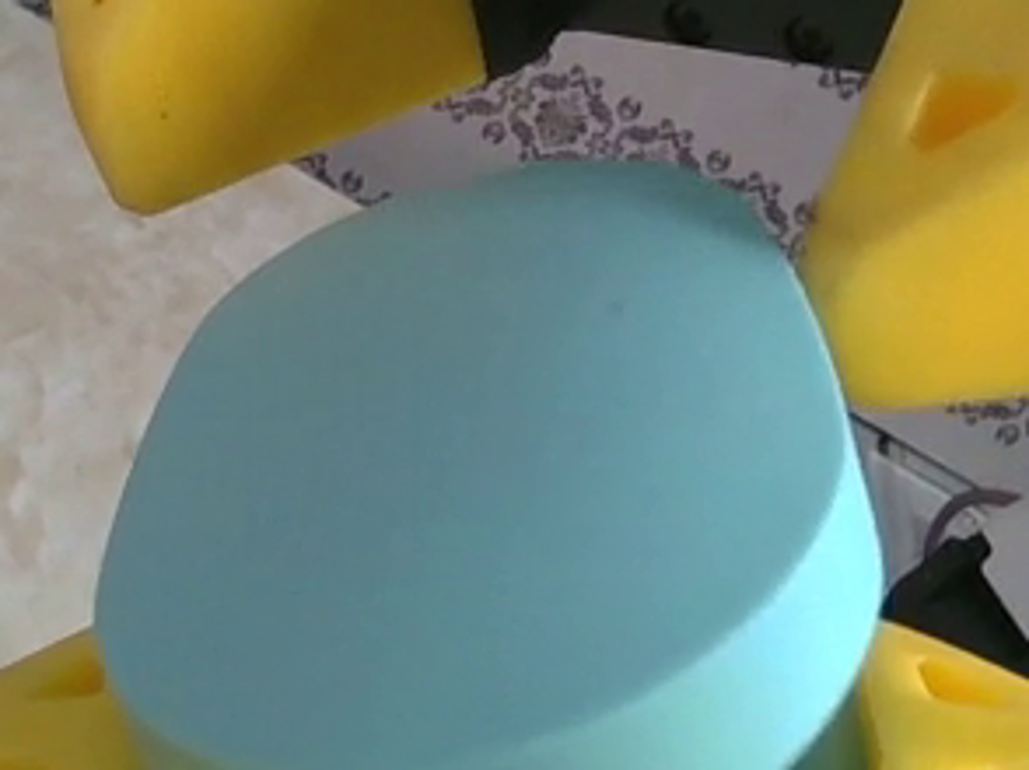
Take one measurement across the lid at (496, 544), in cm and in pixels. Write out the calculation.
Actual size ≈ 3.8 cm
Endpoints: (101, 649), (852, 451)
Apparent size = √((852 - 101)² + (649 - 451)²) = 777 px
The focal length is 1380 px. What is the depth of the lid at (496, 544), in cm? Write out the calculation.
Distance = focal length · actual size / apparent size = 1380 · 3.8 / 777 = 6.7 cm
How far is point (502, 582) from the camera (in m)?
0.064
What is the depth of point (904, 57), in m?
0.088
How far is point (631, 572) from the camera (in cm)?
6.4
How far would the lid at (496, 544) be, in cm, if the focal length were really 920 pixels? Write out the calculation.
Distance = focal length · actual size / apparent size = 920 · 3.8 / 777 = 4.5 cm
